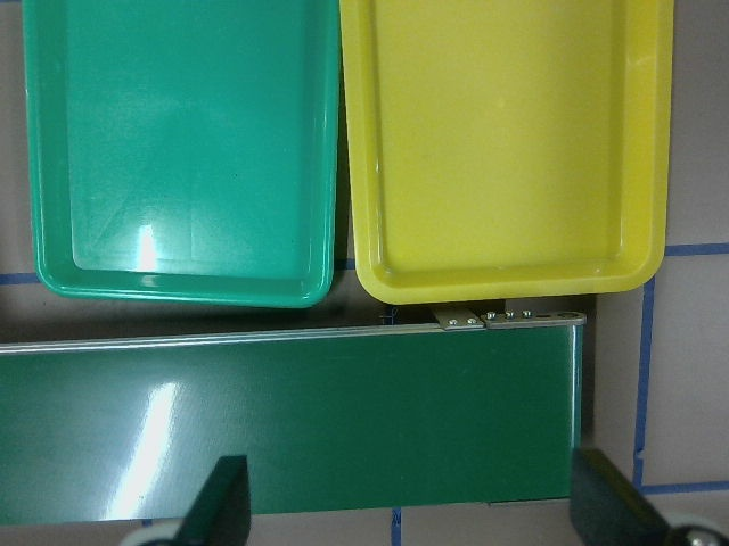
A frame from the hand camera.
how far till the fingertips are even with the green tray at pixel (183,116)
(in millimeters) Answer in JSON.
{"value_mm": 310}
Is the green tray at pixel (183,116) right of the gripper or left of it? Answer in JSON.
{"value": "left"}
